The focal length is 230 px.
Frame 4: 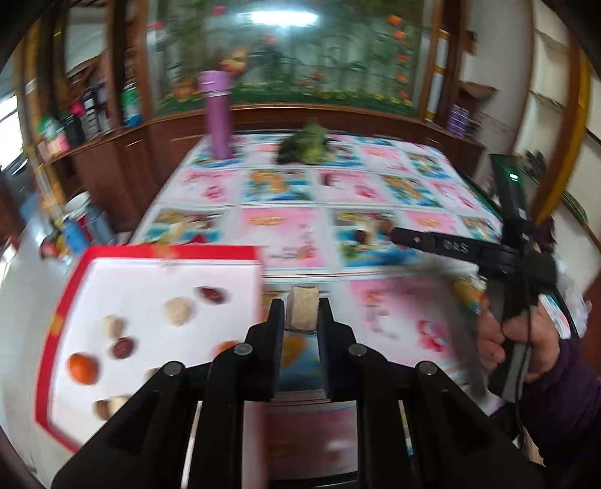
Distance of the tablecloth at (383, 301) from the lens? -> approx. 254 millimetres
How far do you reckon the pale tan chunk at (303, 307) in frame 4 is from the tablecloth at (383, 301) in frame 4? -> approx. 182 millimetres
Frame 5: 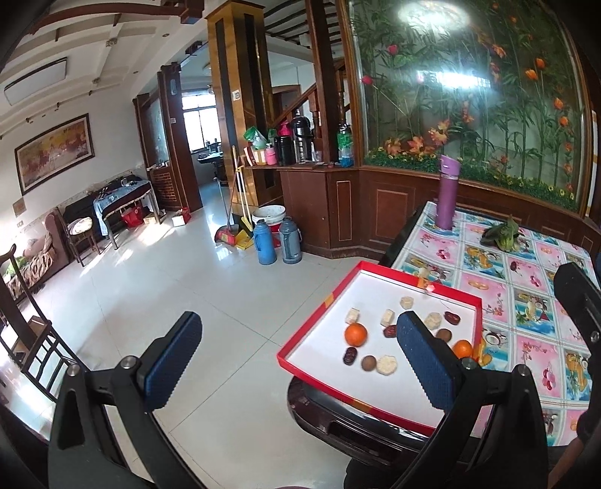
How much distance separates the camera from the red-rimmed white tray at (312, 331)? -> approx. 343 millimetres
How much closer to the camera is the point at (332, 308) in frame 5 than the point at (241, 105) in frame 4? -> 722 millimetres
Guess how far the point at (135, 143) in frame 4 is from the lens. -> approx. 1030 millimetres
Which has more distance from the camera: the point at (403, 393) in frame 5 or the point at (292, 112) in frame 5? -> the point at (292, 112) in frame 5
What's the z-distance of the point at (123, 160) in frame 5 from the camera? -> approx. 3362 millimetres
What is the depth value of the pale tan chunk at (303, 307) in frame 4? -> approx. 105 millimetres
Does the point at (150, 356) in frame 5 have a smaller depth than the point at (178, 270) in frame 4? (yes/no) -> yes
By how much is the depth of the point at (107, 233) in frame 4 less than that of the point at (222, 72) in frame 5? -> 456 millimetres
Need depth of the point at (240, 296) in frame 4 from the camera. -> approx. 237 millimetres
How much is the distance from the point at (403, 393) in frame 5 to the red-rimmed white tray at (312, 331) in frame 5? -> approx. 169 millimetres
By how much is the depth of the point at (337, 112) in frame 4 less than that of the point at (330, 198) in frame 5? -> 440 millimetres
